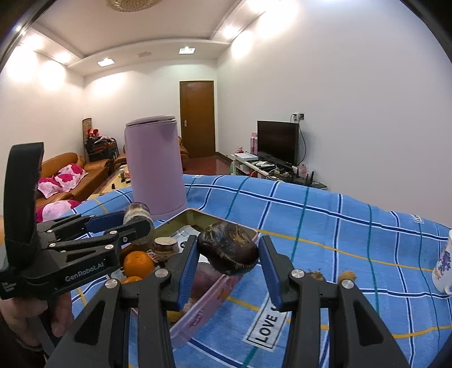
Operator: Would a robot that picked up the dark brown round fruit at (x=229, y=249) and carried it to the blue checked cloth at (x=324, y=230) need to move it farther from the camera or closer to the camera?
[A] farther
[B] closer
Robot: A
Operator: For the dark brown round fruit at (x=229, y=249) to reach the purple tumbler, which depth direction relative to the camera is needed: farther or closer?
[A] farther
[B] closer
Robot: A
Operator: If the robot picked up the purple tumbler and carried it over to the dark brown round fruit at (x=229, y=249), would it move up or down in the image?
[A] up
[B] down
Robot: B
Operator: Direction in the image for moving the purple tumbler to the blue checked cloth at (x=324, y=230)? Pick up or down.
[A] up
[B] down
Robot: B
